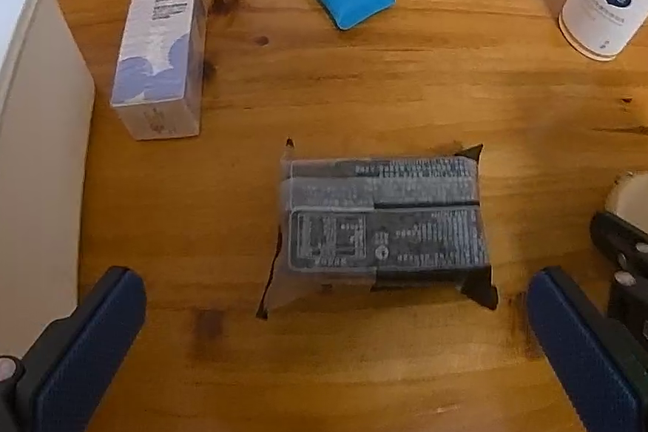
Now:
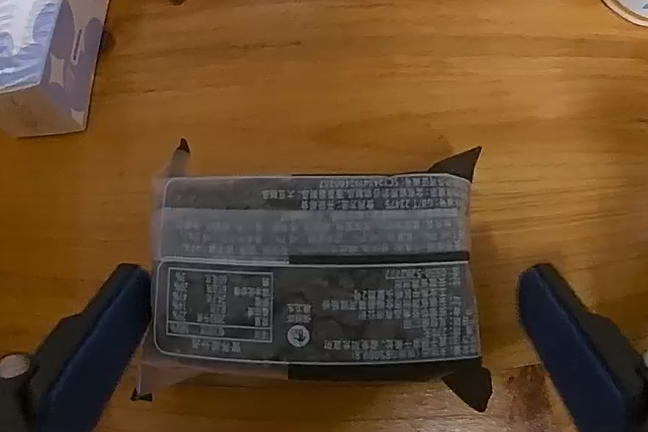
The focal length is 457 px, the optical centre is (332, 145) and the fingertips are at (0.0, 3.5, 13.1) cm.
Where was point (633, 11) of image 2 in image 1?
[592, 50]
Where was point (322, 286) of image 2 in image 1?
[395, 222]
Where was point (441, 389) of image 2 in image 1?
[464, 306]
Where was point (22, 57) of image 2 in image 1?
[163, 77]
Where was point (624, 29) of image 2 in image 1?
[586, 64]
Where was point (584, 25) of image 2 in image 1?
[557, 61]
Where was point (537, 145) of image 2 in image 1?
[523, 145]
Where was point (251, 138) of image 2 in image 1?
[329, 141]
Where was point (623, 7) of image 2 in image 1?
[585, 47]
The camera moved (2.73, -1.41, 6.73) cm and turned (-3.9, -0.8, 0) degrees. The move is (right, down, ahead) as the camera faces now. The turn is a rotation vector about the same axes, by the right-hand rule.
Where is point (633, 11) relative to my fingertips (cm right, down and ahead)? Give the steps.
Same point in image 1: (592, 50)
Lens distortion: too large to triangulate
Estimated depth ≈ 16.1 cm
Right of the camera ≈ 13.1 cm
Down from the camera ≈ -5.8 cm
Offset = (right, down, depth) - fingertips = (13.1, -5.8, 16.1) - (0.0, 3.5, 13.1) = (13.1, -9.3, 3.0) cm
Would the fingertips close on that exact spot? no
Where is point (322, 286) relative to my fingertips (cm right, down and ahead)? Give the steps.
Same point in image 1: (395, 222)
Lens distortion: small
Without the rotation = (395, 222) rotated by (3.9, 0.8, 0) degrees = (401, 190)
Parallax in y = 190 - 286 = -96 px
Pixels from centre = 190 - 145 = 45 px
Depth = (focal length * move down - pixels from centre * move ahead) / parallax = (457 * (-1.41) - 45 * 6.73) / (-96) = (-644.37 - 302.85) / (-96) = -947.22 / (-96) = 9.9 cm
Right of the camera ≈ -0.2 cm
Down from the camera ≈ 3.2 cm
Offset = (right, down, depth) - fingertips = (-0.2, 3.2, 9.9) - (0.0, 3.5, 13.1) = (-0.2, -0.3, -3.2) cm
Would the fingertips close on that exact spot? maybe
